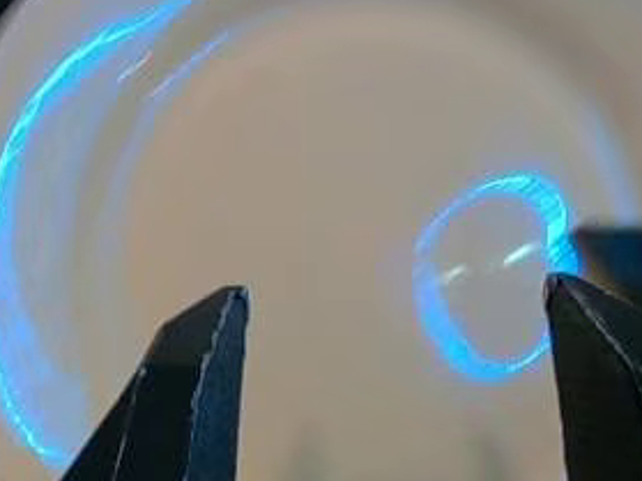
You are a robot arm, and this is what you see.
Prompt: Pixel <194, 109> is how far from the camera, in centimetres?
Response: It's roughly 21.0 cm from the lens.

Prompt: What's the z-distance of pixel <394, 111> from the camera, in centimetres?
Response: Maybe 21.3 cm.

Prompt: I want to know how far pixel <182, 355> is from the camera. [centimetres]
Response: The camera is 9.3 cm from pixel <182, 355>.

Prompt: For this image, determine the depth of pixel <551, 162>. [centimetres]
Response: Around 21.5 cm.

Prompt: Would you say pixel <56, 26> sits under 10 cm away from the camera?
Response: no

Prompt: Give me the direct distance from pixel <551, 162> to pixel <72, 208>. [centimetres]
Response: The distance is about 10.8 cm.

